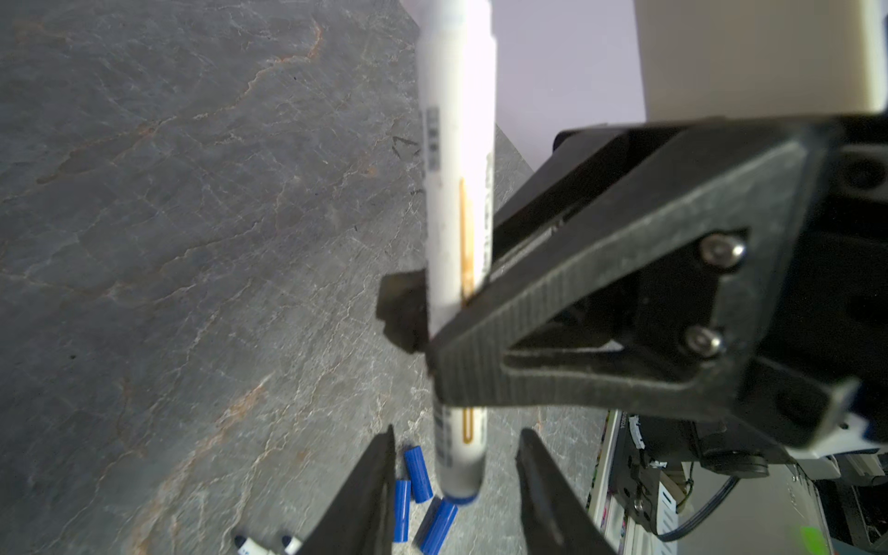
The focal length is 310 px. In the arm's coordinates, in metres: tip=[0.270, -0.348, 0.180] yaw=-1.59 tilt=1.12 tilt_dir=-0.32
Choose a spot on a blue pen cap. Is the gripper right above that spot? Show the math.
Blue pen cap: at (445, 515)
Going straight down, the gripper lands at: (447, 454)
Offset right in the image ≈ 0.092 m
Offset up in the image ≈ -0.023 m
Image right, in the arm's axes = (cos(yaw), sin(yaw)) = (cos(-1.59), sin(-1.59)) = (-0.019, -1.000)
Image up, in the arm's axes = (-sin(yaw), cos(yaw)) = (1.000, -0.019)
Move = offset right × image right + offset up × image up = 0.092 × (-0.019, -1.000) + (-0.023) × (1.000, -0.019) = (-0.025, -0.092) m
Target = tip + move = (0.270, -0.348) + (-0.025, -0.092) = (0.245, -0.440) m
Distance to move = √((-0.025)² + (-0.092)²) = 0.095 m
Lined up (within 0.02 m)? 0.095 ≥ 0.02, so no
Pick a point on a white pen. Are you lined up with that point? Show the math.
White pen: at (458, 43)
Going straight down, the gripper lands at: (447, 454)
Offset right in the image ≈ -0.041 m (as if seen from straight overhead; perspective puts the point's pixel right of the landing spot)
Offset up in the image ≈ 0.047 m
Image right, in the arm's axes = (cos(yaw), sin(yaw)) = (cos(-1.59), sin(-1.59)) = (-0.019, -1.000)
Image up, in the arm's axes = (-sin(yaw), cos(yaw)) = (1.000, -0.019)
Move = offset right × image right + offset up × image up = -0.041 × (-0.019, -1.000) + 0.047 × (1.000, -0.019) = (0.048, 0.040) m
Target = tip + move = (0.270, -0.348) + (0.048, 0.040) = (0.318, -0.308) m
Distance to move = √(0.048² + 0.040²) = 0.062 m
Lined up (within 0.02 m)? 0.062 ≥ 0.02, so no
